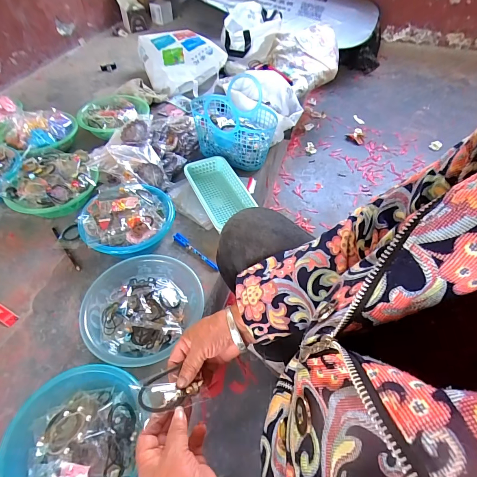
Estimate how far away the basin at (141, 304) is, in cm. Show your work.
Opposite edges: (79, 309), (204, 309)
True span: about 26.5 cm
Apparent span = 204 - 79 = 125 px
Focal length: about 320 px
Depth = focal length * true span / apparent span = 320 * 26.5 / 125 = 67.8 cm
